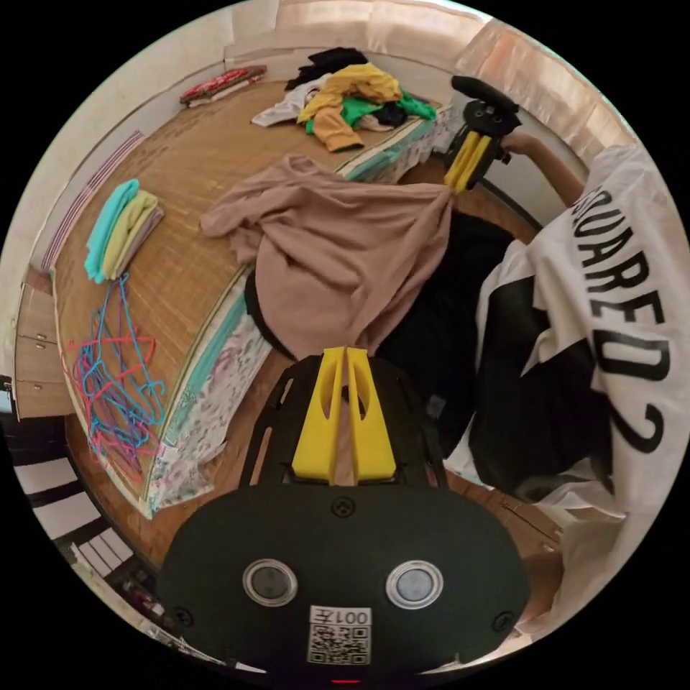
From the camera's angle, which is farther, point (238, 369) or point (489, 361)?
point (238, 369)

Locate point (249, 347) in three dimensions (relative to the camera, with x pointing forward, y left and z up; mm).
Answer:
(452, 239, 6)

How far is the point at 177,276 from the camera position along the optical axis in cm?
31.7

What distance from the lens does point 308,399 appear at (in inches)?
3.41

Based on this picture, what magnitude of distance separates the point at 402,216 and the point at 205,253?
1.253ft

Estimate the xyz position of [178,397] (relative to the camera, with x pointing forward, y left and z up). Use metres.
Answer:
(0.302, 0.330, -0.093)

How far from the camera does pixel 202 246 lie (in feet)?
1.070

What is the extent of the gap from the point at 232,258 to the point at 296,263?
14.7cm

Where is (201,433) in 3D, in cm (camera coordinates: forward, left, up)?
(41.4, 38.1, -21.6)

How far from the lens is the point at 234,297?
1.066 ft

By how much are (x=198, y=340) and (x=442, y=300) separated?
1.335ft

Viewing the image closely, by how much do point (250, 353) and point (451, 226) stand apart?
1.650ft

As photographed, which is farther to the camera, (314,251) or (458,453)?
(314,251)

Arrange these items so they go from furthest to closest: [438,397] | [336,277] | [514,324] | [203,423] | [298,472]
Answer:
[203,423], [336,277], [438,397], [514,324], [298,472]

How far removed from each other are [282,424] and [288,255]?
0.943ft

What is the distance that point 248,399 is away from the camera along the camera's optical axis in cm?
83.9

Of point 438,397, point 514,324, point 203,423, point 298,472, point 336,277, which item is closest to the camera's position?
point 298,472

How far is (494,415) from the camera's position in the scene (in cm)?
16.6

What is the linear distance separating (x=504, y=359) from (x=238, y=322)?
16.86 inches

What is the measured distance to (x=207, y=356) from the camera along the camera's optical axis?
32.4 cm

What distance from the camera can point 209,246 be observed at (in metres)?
0.326

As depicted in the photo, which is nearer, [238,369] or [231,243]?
[231,243]

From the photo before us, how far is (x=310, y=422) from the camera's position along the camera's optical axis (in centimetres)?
7.7
